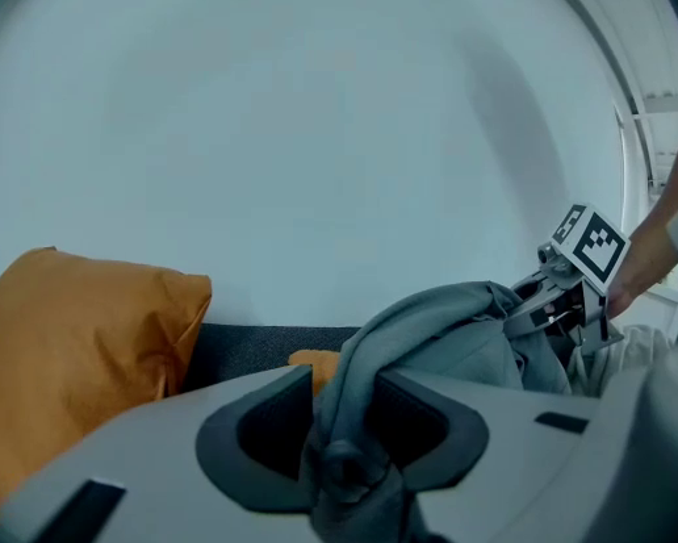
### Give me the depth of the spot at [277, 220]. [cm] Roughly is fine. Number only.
27

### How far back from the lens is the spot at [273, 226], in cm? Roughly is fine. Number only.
27

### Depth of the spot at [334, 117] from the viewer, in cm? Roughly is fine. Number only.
26

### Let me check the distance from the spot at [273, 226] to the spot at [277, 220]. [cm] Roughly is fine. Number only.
1

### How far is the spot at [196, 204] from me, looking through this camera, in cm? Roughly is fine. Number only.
25

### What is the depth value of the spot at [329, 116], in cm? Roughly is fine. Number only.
26

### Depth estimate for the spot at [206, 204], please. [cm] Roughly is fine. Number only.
25

